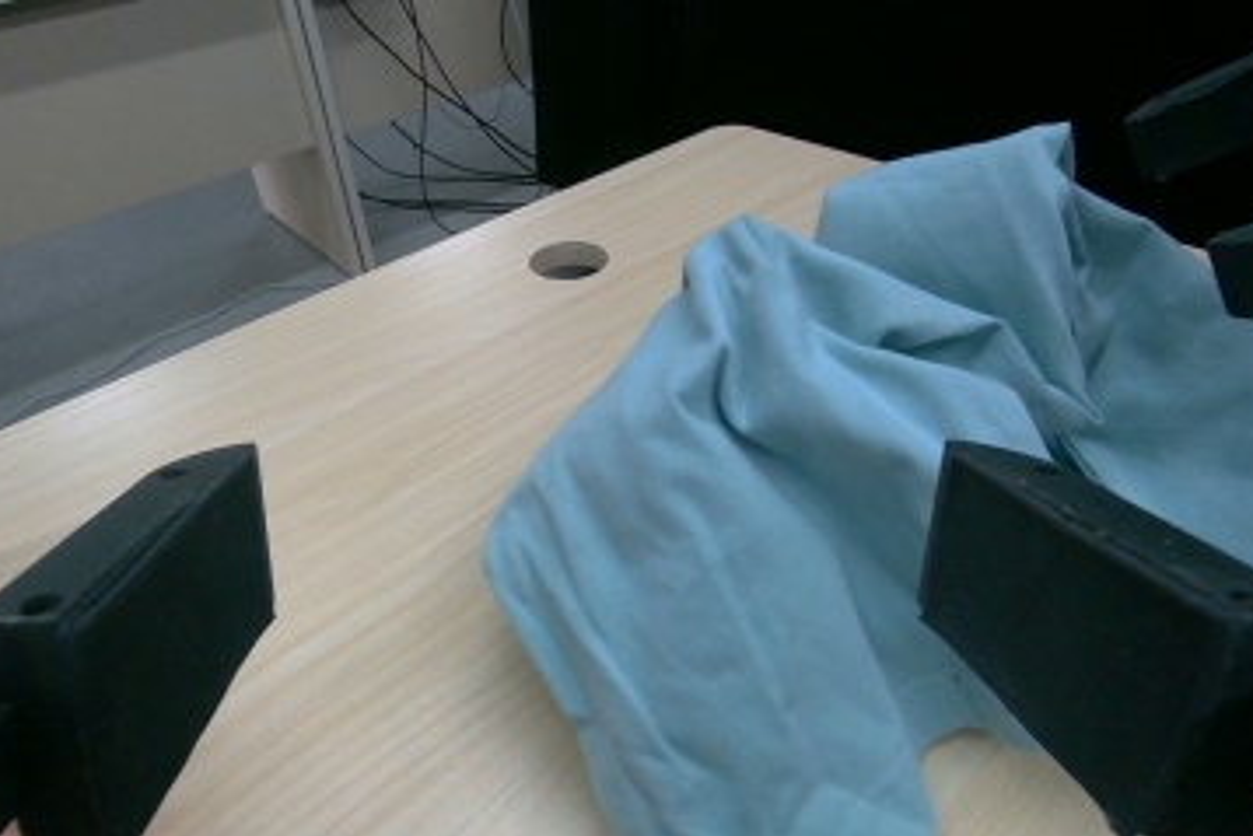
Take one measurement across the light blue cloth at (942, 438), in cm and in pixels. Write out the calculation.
True size ≈ 23.3 cm
Endpoints: (574, 730), (1183, 248)
Apparent size = sqrt((1183 - 574)^2 + (730 - 248)^2) = 777 px
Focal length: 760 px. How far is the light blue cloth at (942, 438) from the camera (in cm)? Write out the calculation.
Depth = focal length * true size / apparent size = 760 * 23.3 / 777 = 22.8 cm
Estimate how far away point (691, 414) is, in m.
0.208
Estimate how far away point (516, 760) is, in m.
0.236
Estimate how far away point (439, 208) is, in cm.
200.4
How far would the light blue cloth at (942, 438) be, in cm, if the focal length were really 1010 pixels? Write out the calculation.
Depth = focal length * true size / apparent size = 1010 * 23.3 / 777 = 30.3 cm
